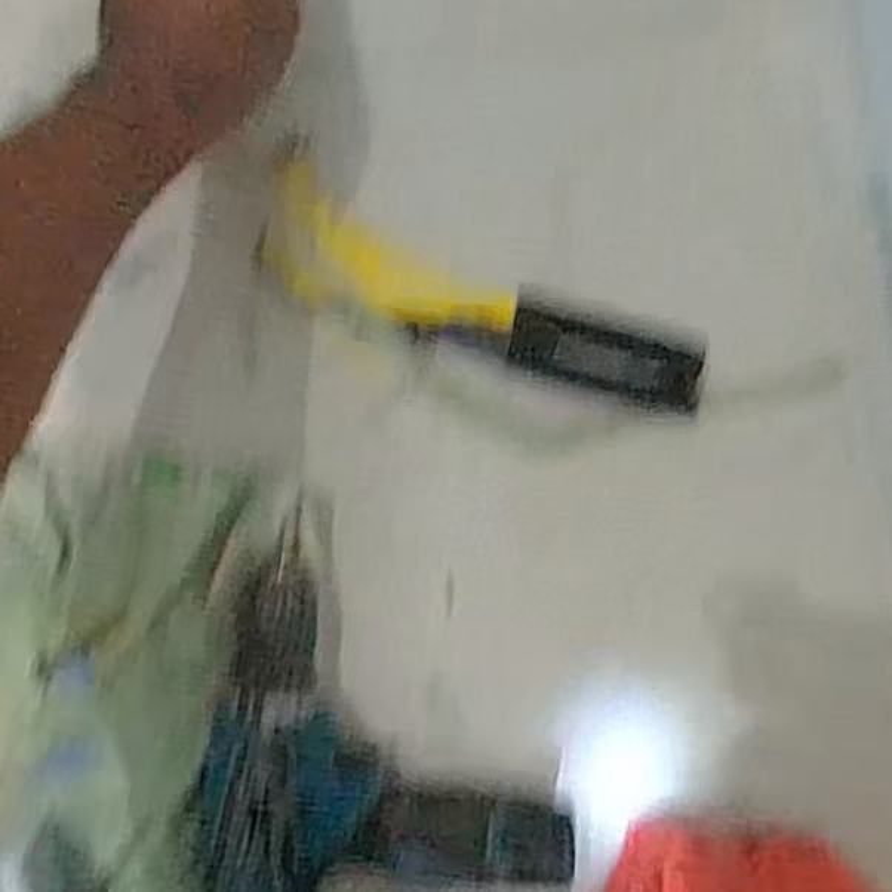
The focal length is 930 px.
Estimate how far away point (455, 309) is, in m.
0.482
